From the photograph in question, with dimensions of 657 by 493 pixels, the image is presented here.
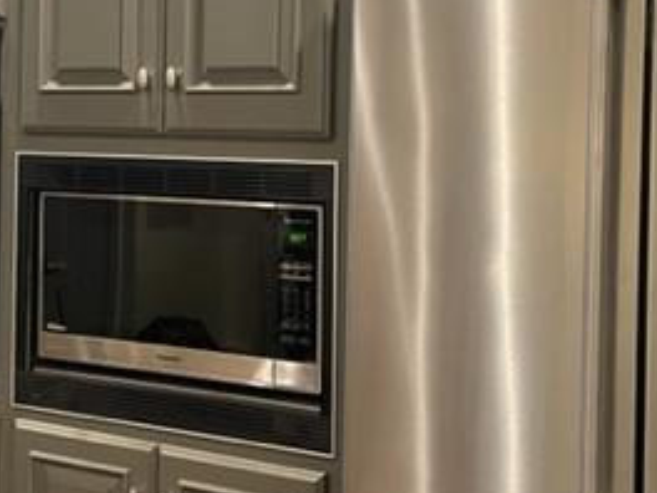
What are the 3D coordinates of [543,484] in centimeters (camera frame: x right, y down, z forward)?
(31, 34, 187)

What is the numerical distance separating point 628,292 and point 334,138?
22.1 inches

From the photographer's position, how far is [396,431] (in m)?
1.96

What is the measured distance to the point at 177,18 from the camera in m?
2.17

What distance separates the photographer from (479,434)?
6.23ft

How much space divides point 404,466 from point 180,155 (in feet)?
2.25

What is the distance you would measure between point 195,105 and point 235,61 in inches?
4.6

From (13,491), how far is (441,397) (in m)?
0.98

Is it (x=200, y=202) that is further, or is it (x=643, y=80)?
(x=200, y=202)

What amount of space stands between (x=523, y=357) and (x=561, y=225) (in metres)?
0.20

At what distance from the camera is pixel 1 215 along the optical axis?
2.40 metres

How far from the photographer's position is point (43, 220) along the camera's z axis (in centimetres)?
236

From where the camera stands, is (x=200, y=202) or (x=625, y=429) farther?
(x=200, y=202)

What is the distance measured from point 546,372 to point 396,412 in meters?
0.25

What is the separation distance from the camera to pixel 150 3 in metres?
2.19

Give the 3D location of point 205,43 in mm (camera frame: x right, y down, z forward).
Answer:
(-222, -367, 2158)

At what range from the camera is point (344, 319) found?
209 centimetres

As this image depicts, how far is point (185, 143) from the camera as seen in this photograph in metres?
2.21

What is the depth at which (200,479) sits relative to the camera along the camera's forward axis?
7.33 ft

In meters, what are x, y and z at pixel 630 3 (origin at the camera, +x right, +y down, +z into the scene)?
(0.42, -0.35, 1.76)

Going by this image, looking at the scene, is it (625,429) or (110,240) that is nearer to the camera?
(625,429)
